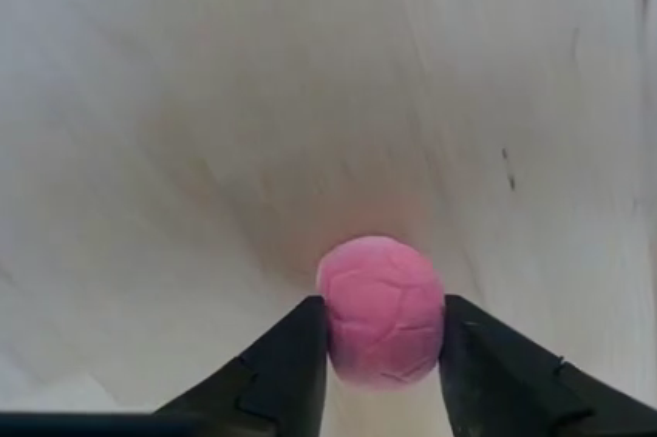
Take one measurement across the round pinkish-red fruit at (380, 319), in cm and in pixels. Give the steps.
Physical size ≈ 3.0 cm
Edge pixels: (380, 237), (380, 388)
Size in the image = 388 - 237 = 151 px
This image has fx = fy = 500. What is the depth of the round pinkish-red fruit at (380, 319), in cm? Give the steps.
Depth = focal length * physical size / size in the image = 500 * 3.0 / 151 = 9.9 cm
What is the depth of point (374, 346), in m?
0.095
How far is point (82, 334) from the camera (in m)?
0.109
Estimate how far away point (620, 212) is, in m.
0.128
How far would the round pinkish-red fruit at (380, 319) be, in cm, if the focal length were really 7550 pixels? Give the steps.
Depth = focal length * physical size / size in the image = 7550 * 3.0 / 151 = 150.0 cm
